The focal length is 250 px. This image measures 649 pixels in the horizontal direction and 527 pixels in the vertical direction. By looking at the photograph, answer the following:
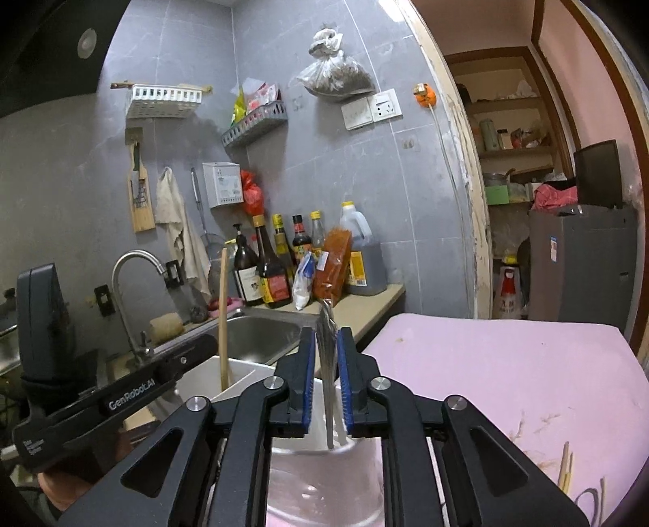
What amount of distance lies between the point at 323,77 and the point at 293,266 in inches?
22.94

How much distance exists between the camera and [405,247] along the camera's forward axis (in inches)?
25.81

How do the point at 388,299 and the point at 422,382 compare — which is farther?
the point at 388,299

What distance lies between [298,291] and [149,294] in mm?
452

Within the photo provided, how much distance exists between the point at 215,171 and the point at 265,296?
1.451 feet

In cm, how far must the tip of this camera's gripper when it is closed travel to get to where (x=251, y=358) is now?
64.6

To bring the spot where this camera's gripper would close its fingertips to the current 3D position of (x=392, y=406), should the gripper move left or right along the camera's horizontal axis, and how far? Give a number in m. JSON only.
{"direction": "right", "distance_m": 0.020}

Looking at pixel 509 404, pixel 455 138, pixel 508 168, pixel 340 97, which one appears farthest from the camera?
pixel 508 168

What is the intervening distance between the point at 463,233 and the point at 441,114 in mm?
313

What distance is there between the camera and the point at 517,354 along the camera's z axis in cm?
25.6

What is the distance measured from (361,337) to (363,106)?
604mm

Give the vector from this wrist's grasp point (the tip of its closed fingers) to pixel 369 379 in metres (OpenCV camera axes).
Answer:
(0.015, 0.001, -0.050)

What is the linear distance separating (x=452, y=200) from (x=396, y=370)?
0.450 metres

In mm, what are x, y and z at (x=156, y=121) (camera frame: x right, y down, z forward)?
(-551, -500, 583)

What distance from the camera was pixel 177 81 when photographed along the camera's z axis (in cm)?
61.1

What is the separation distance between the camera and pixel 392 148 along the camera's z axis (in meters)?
0.592

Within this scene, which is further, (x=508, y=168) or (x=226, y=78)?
(x=508, y=168)

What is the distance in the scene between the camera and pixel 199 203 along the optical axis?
747mm

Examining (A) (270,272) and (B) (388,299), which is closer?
(B) (388,299)

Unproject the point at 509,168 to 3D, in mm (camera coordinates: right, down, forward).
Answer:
(1342, -729, 1297)

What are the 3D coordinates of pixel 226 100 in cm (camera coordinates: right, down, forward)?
(-39.5, -70.4, 79.8)

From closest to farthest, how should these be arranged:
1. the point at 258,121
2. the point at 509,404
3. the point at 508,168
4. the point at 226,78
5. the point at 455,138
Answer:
the point at 509,404
the point at 455,138
the point at 258,121
the point at 226,78
the point at 508,168

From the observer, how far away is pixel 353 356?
9.4 centimetres

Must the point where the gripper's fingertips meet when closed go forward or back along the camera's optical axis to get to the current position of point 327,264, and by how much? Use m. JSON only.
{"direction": "forward", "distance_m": 0.524}

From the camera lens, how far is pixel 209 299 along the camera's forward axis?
724 mm

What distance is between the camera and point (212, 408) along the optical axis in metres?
0.066

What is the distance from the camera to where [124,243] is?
545 millimetres
